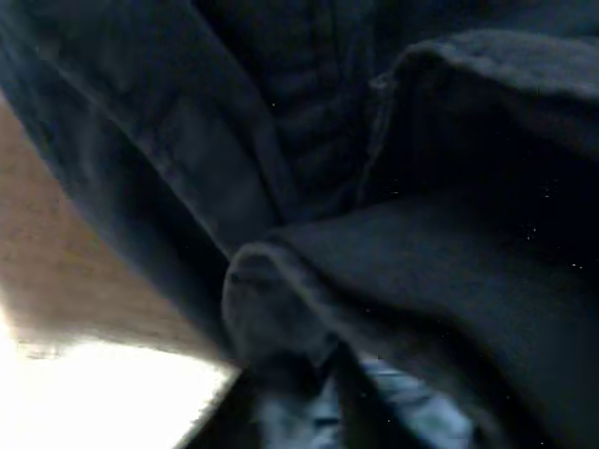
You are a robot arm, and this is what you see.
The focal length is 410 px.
From this vantage point, how far off is pixel <182, 116>? [centimetres]
6.8 cm.
Give me the depth of pixel <137, 56>. [centimetres]
6.4 cm.
Could you work out the distance between pixel <137, 56> and pixel <347, 197>? [centimetres]
4.4 cm.
Length of the straight line joining pixel <267, 384> and pixel <106, 221>? [centimetres]
4.0 cm.
Guess how far pixel <106, 221> is from the lens. [centimetres]
6.9 cm.
Kindly provide the distance between pixel <182, 116> and pixel <74, 347>. [centimetres]
5.2 cm.
